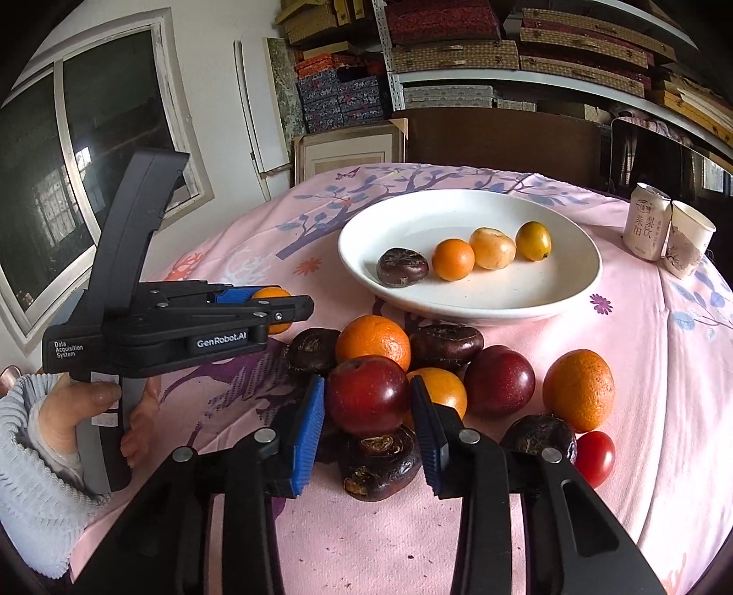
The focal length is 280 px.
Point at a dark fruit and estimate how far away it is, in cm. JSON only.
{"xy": [401, 267], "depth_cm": 21.9}
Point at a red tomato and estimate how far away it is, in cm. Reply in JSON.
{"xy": [586, 461], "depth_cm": 9.1}
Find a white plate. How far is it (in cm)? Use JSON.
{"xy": [522, 292], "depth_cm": 20.9}
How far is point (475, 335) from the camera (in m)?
0.157
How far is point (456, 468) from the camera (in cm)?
7.1
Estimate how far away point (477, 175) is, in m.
0.478
